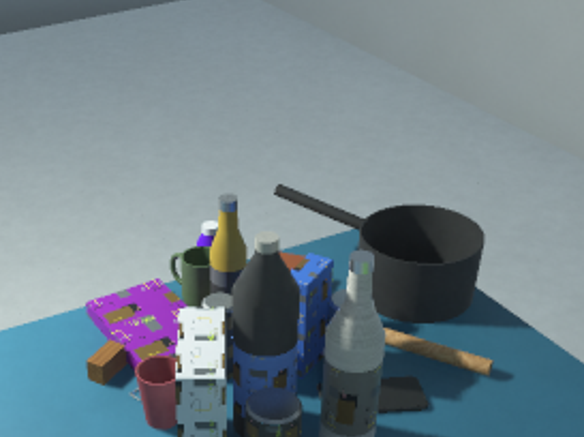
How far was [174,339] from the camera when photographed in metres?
1.45

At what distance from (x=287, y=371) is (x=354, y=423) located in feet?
0.36

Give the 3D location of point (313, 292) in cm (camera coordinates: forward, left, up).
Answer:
(136.2, -3.1, -10.9)

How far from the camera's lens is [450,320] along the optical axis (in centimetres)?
157.0

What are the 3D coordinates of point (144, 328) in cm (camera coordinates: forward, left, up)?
(147.5, 23.7, -17.8)

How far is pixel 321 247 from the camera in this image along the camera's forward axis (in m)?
1.77

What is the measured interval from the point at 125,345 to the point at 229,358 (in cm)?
17.1

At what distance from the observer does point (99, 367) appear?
1.37 m

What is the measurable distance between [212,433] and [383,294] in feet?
1.68

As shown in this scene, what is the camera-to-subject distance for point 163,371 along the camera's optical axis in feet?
4.31

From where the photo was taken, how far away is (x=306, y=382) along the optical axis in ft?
4.63

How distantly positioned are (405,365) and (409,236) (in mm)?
312

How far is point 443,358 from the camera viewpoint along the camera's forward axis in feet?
4.77

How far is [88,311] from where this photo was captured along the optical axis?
1.54 meters

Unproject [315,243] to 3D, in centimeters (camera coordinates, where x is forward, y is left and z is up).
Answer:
(178.1, -4.4, -4.9)

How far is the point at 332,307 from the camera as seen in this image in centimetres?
138.3
